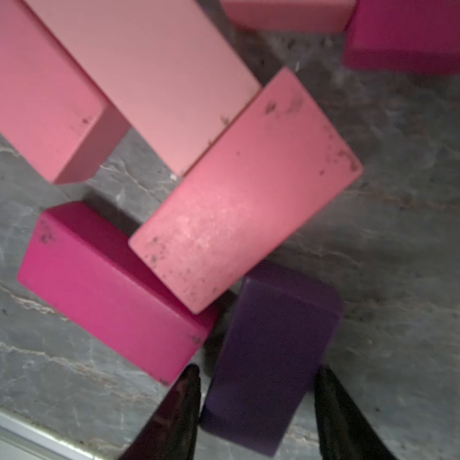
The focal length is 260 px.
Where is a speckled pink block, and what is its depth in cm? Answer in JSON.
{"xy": [150, 48], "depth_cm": 6.1}
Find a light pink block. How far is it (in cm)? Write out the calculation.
Pixel: (280, 163)
Edge pixels: (205, 154), (285, 238)
Apparent size = sqrt((285 - 205)**2 + (238 - 154)**2) = 116 px
Physical size ~ 2.9 cm
Depth = focal length * physical size / apparent size = 260 * 2.9 / 116 = 6.5 cm
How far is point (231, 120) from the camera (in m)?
0.063
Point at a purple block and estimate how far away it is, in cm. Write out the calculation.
Pixel: (288, 313)
Edge pixels: (224, 341), (314, 376)
Apparent size = sqrt((314 - 224)**2 + (376 - 341)**2) = 97 px
Physical size ~ 2.9 cm
Depth = focal length * physical size / apparent size = 260 * 2.9 / 97 = 7.8 cm
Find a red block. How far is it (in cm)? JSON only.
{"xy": [439, 37], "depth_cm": 5.3}
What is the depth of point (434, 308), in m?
0.084
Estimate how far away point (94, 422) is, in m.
0.119
